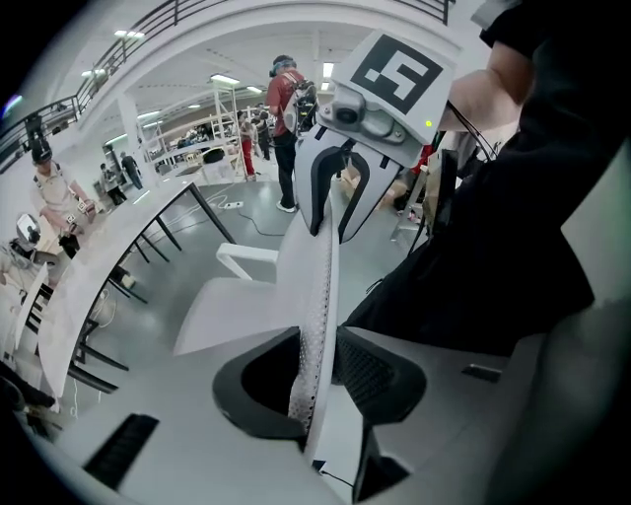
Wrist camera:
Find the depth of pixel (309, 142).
About 0.126 metres.
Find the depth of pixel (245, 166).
About 2.724 metres.
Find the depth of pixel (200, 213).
About 1.719 metres.
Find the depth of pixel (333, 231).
About 0.155 metres.
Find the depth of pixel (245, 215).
About 1.661 metres.
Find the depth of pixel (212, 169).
About 2.150 metres.
